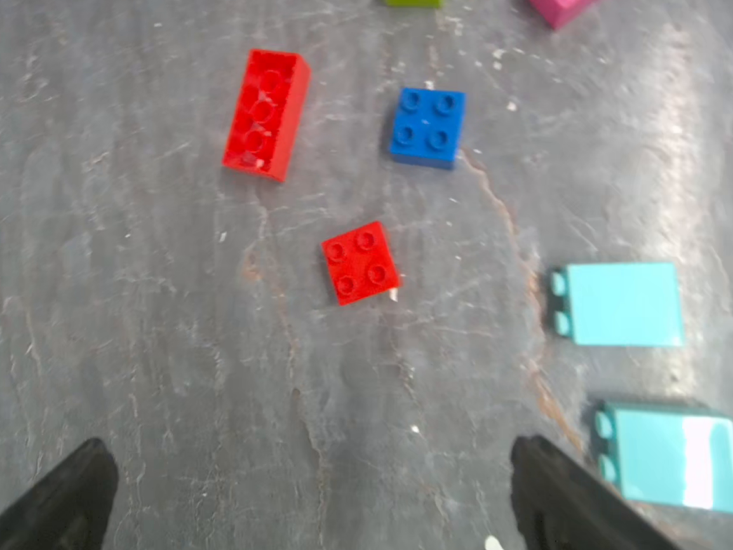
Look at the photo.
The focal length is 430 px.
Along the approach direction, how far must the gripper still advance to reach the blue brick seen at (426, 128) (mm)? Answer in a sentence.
The approach depth from the fingertips to the blue brick seen at (426, 128) is about 140 millimetres.
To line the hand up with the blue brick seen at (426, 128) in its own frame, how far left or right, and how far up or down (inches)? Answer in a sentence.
The in-plane displacement from the gripper axis to the blue brick seen at (426, 128) amounts to 2.2 inches to the right and 1.1 inches up.
